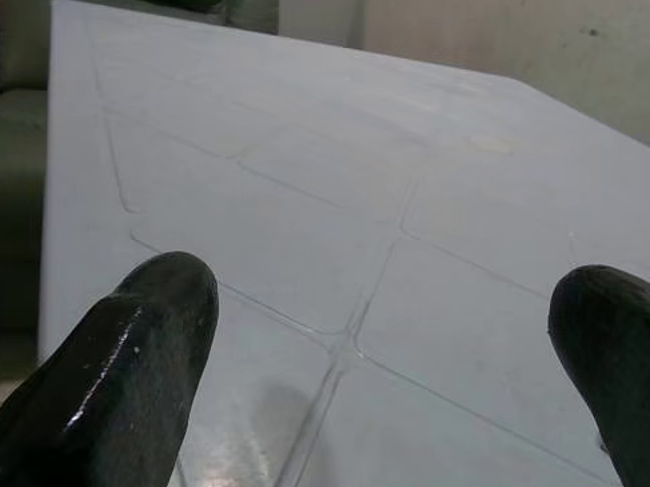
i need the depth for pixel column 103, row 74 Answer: About 43.6 centimetres from the camera.
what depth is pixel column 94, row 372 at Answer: 6.4 centimetres or so.
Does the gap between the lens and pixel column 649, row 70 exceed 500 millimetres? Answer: yes
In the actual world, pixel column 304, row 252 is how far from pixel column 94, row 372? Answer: Estimated: 19.5 centimetres.
